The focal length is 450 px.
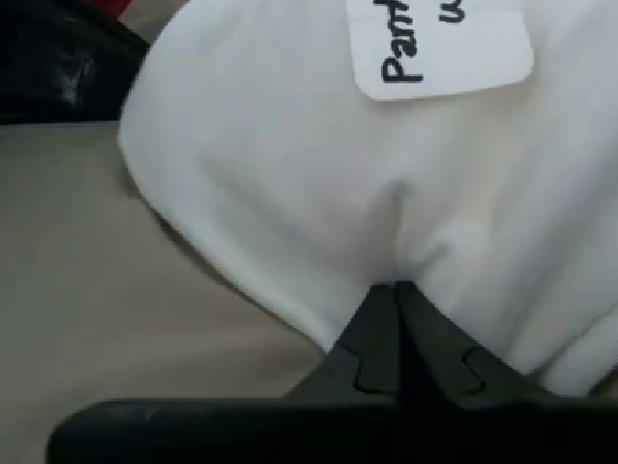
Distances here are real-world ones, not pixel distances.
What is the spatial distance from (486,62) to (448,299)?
2.36 inches

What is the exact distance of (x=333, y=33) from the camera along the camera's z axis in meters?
0.117

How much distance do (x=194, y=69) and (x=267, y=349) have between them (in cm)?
8.5

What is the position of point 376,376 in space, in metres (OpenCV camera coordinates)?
(0.010, 0.021, 0.063)

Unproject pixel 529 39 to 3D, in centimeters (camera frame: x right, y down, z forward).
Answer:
(5.5, -4.8, 10.7)

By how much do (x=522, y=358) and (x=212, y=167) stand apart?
0.100 metres

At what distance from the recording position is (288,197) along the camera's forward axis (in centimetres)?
12.4

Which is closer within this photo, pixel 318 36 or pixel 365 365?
pixel 365 365

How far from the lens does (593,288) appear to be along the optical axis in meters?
0.101

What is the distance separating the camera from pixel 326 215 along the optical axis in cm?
12.0

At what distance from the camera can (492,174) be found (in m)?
0.109

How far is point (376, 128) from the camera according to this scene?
4.44 inches

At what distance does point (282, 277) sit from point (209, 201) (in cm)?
3.2

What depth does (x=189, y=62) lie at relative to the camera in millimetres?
138

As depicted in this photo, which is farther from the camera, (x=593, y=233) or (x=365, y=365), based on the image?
(x=593, y=233)

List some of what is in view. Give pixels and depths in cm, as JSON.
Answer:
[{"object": "white cloth", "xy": [459, 189], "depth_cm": 11.0}]

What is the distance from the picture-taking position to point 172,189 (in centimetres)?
14.2
